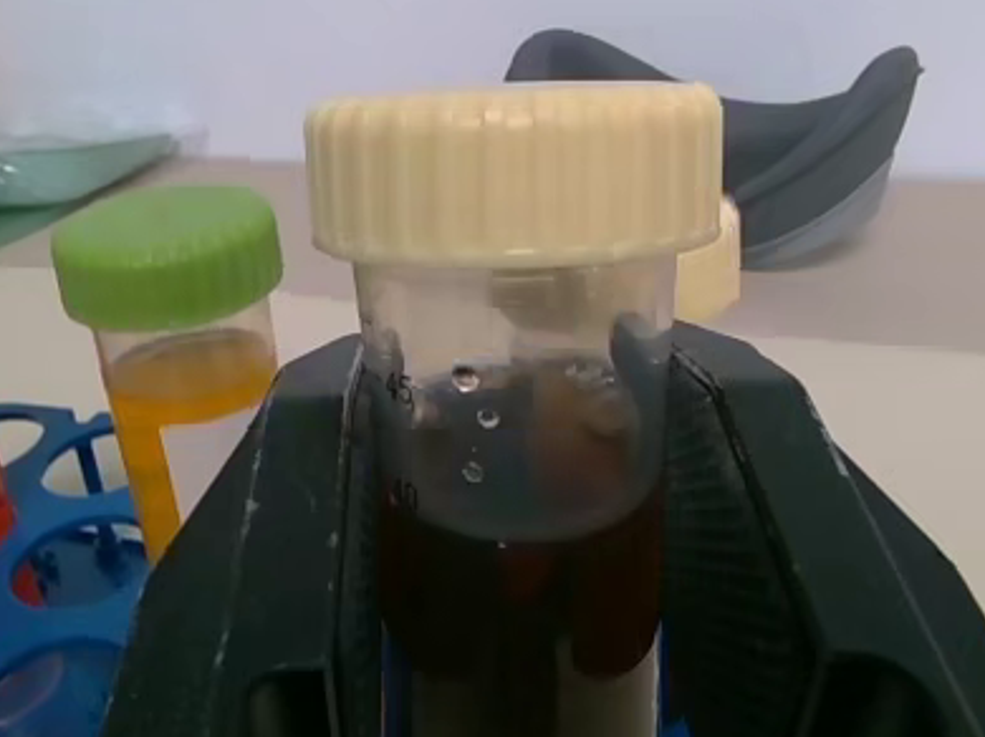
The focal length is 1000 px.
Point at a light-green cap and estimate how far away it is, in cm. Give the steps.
Pixel: (173, 256)
Endpoints: (57, 268), (278, 248)
Apparent span = √((278 − 57)² + (268 − 248)²) = 222 px
Physical span ≈ 3.1 cm
Distance from the camera = focal length × physical span / apparent span = 1000 × 3.1 / 222 = 14.0 cm
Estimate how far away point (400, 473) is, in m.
0.077
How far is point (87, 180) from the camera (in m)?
0.592
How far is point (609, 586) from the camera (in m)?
0.076
